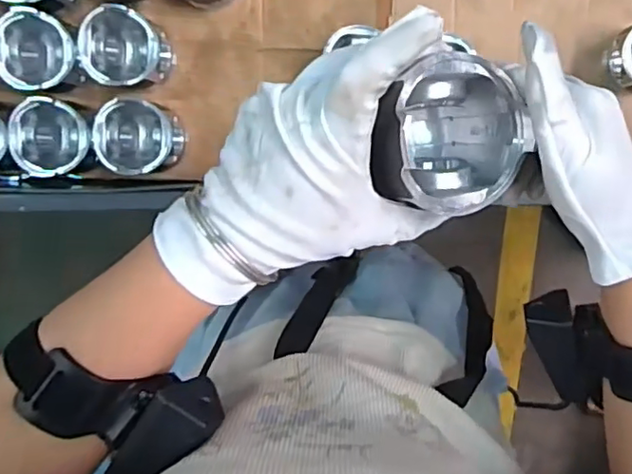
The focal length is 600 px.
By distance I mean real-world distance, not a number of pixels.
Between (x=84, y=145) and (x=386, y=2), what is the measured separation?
1.263ft

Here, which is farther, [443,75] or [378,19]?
[378,19]

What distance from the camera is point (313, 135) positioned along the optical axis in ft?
0.891

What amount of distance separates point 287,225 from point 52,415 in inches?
5.72

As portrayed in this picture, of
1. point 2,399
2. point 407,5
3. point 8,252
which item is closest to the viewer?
point 2,399

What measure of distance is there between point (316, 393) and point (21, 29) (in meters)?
0.561

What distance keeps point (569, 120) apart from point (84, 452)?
309 mm

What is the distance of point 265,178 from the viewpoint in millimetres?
291

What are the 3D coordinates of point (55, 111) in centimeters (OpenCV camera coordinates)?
(-28.6, -14.3, 73.6)

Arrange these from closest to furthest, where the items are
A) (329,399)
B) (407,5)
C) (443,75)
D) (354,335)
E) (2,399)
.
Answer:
(443,75), (2,399), (329,399), (354,335), (407,5)

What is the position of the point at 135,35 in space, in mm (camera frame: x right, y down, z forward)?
(-200, -232, 723)

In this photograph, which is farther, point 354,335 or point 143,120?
point 143,120

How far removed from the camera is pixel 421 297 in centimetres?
58.5

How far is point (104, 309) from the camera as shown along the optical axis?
32.9 centimetres

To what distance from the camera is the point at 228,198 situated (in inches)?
11.89

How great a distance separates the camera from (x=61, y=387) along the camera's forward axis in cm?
31.7

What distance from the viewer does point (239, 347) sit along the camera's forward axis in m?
0.481

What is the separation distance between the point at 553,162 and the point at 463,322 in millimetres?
314

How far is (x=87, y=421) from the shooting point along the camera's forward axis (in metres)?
0.326

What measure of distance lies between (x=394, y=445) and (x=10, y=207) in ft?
1.803

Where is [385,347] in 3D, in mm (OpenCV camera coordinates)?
(55, 84, 460)

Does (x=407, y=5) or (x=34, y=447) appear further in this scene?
(x=407, y=5)

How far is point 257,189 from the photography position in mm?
293
